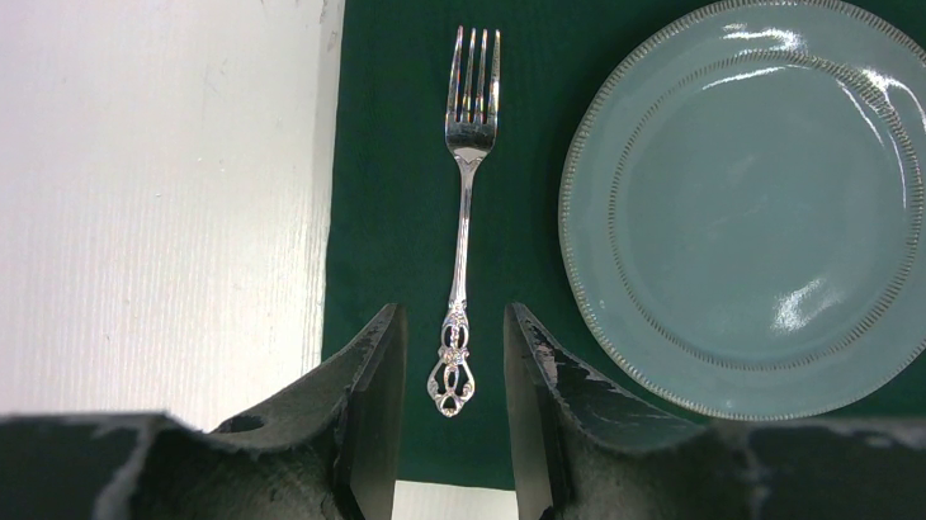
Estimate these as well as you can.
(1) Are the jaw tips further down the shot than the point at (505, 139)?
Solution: Yes
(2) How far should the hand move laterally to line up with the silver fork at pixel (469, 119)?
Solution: Right by 0.7 centimeters
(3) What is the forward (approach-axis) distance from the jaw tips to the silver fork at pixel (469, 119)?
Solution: 15.4 centimeters
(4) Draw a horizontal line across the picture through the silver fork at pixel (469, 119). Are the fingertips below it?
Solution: Yes
